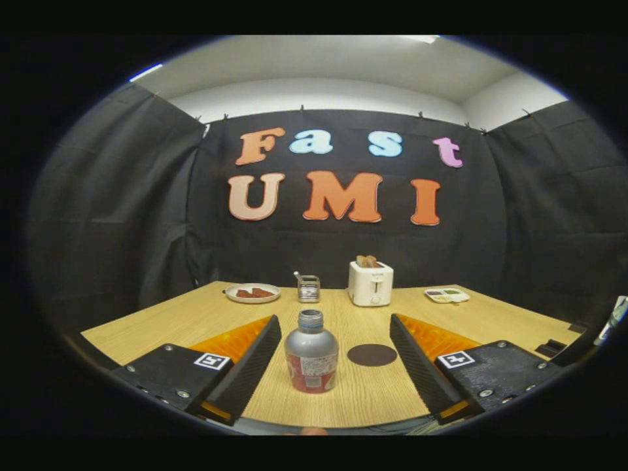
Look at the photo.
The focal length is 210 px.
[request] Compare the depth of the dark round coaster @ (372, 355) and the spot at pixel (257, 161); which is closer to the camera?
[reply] The dark round coaster @ (372, 355) sits closer.
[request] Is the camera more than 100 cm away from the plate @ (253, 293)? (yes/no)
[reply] no
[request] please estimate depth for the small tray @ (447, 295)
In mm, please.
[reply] I'd say 609 mm.
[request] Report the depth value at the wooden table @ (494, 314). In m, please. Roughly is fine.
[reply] That's 0.40 m.
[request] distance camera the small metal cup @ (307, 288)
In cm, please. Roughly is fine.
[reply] 65 cm.
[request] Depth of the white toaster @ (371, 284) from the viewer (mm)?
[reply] It's roughly 575 mm from the lens.
